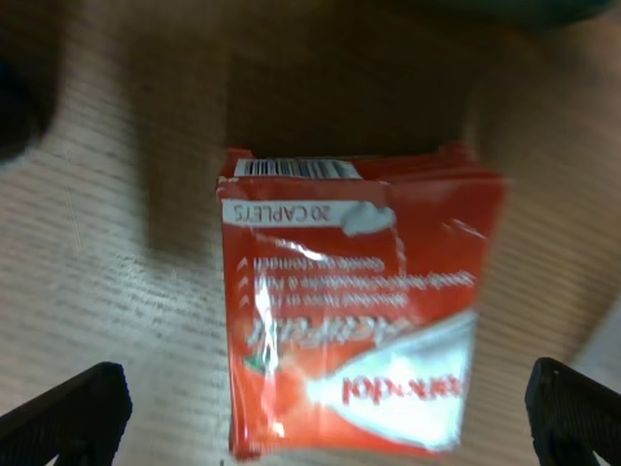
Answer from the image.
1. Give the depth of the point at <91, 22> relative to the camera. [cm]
11.0cm
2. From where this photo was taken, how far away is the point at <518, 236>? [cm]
14.5cm
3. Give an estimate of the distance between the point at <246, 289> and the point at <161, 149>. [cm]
5.2cm
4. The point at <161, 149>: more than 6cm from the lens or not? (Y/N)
Y
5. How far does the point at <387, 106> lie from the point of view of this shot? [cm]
12.5cm
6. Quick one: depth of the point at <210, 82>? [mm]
117mm
